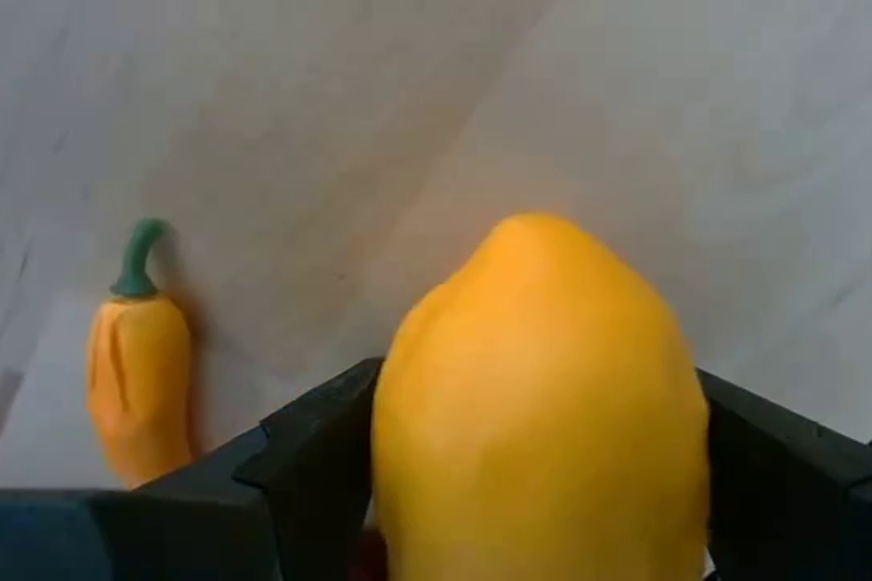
Picture this frame reflected across its horizontal center line. On which side of the small orange pepper located at x=139, y=380, right or left, does the orange-yellow rounded fruit located at x=540, y=405 land?
Right
To look directly at the small orange pepper located at x=139, y=380, should a person facing the camera head-on turn left or right?
Right
